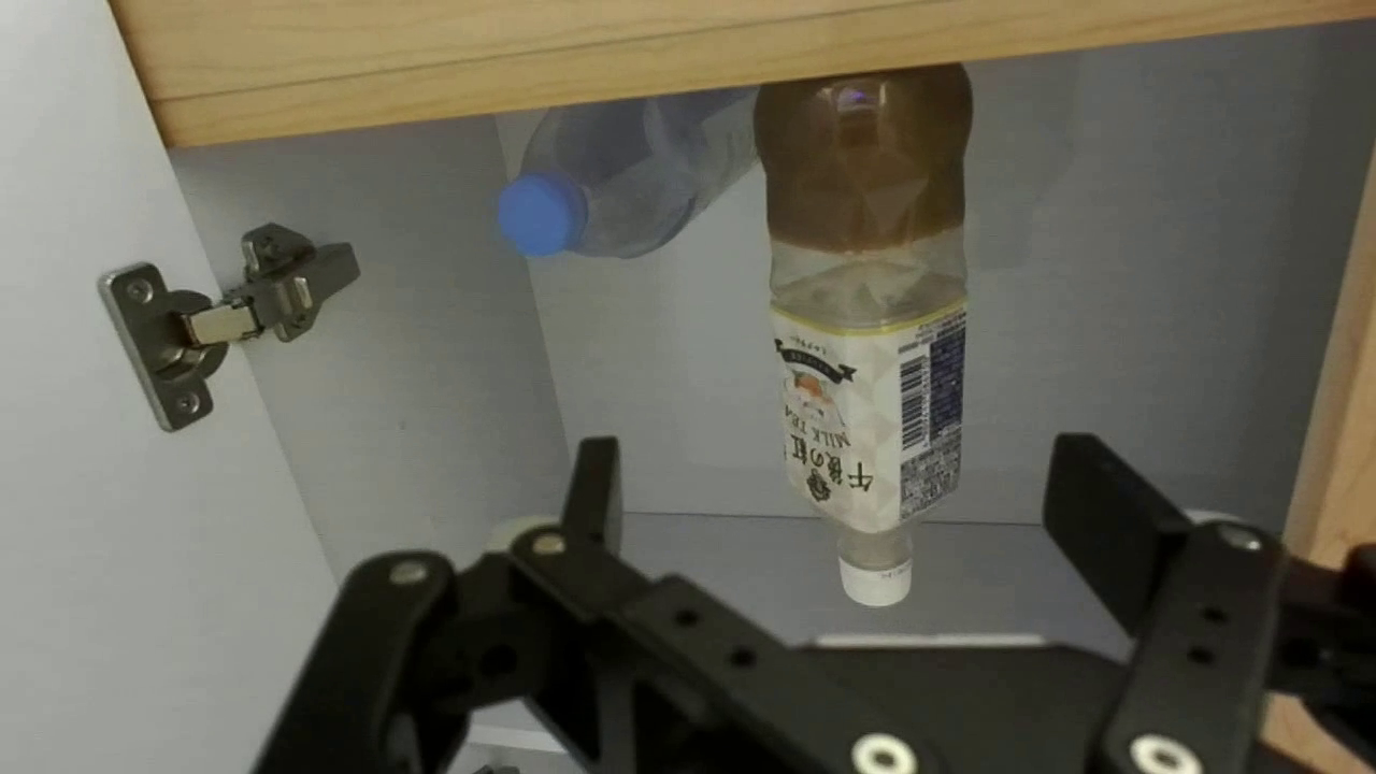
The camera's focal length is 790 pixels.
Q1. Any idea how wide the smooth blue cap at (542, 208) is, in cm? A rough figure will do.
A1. 3 cm

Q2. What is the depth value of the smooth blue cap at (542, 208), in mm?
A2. 291 mm

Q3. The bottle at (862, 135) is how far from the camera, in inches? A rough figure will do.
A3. 9 in

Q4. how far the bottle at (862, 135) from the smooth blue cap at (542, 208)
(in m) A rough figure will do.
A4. 0.12 m

